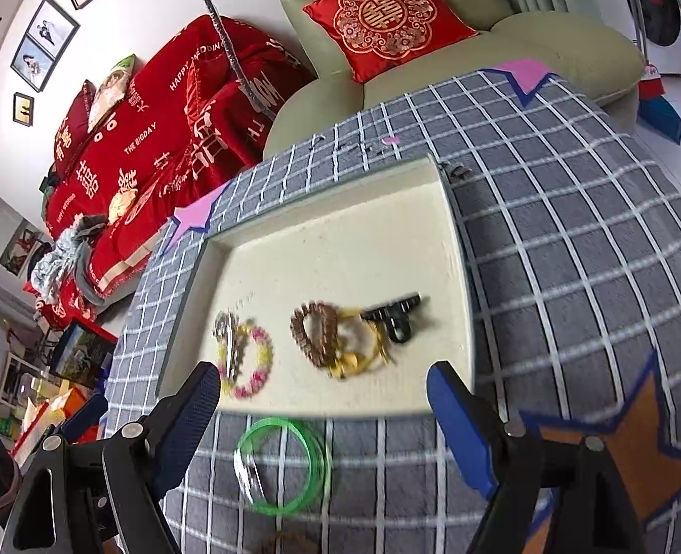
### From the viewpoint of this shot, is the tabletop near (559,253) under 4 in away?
no

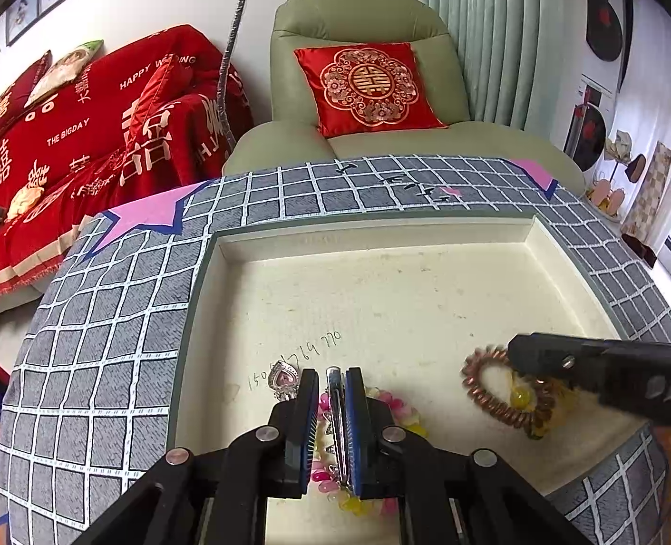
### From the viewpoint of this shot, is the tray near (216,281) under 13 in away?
yes

